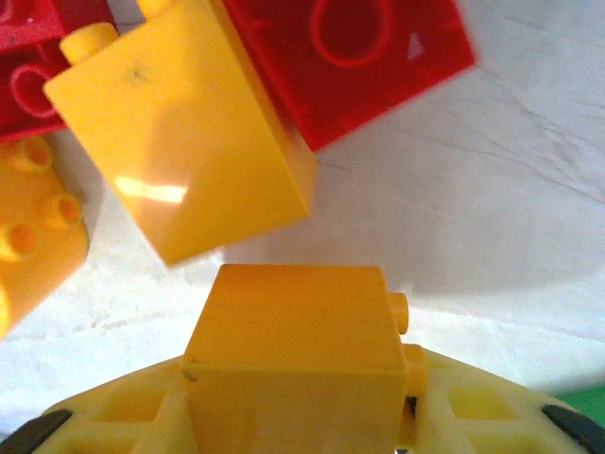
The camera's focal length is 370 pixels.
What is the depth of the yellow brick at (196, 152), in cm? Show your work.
Physical size ≈ 3.7 cm
Edges: (125, 34), (247, 236)
Apparent size = √((247 - 125)² + (236 - 34)²) = 236 px
Depth = focal length · physical size / apparent size = 370 · 3.7 / 236 = 5.8 cm
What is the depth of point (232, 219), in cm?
6.7
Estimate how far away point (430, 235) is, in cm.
10.0
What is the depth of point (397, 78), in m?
0.064
